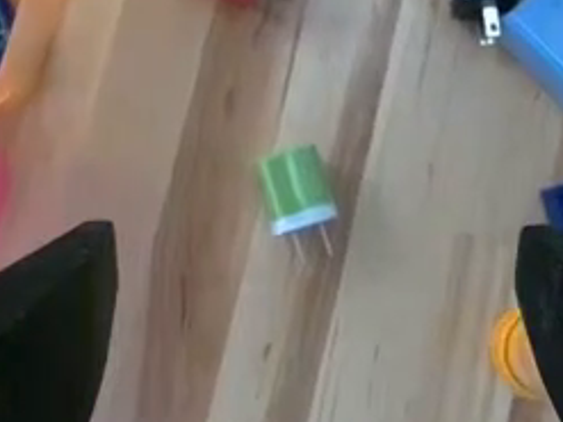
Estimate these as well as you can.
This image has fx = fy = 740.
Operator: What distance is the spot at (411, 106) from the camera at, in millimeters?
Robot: about 355 mm
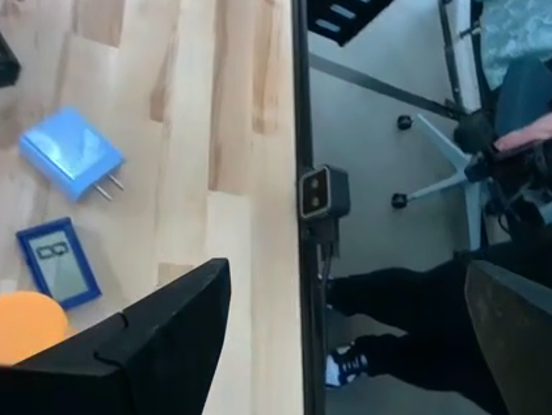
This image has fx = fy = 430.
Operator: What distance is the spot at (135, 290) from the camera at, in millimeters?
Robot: about 337 mm
